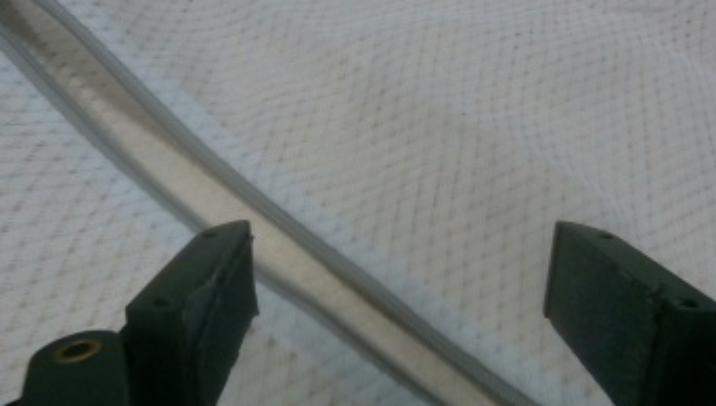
Operator: What is the true 3D distance from point (652, 76) to point (91, 241), in cm?
Robot: 22.6
Operator: If I'm looking through this camera, how far away is point (652, 76), in cm?
Robot: 19.5
Operator: Which of point (572, 346) and point (59, 199) is at the front, depth-wise?
Robot: point (572, 346)
Operator: Roughly how far is point (59, 199) from point (603, 162) in the actual scene, in cm?
Robot: 19.1
Operator: quick q: point (603, 162) farther from cam than point (576, 3)?
Robot: no
Operator: depth of point (91, 241)
Answer in cm.
Robot: 14.0
Operator: If I'm looking through this camera, how far away is point (490, 47), in cm?
Robot: 19.5
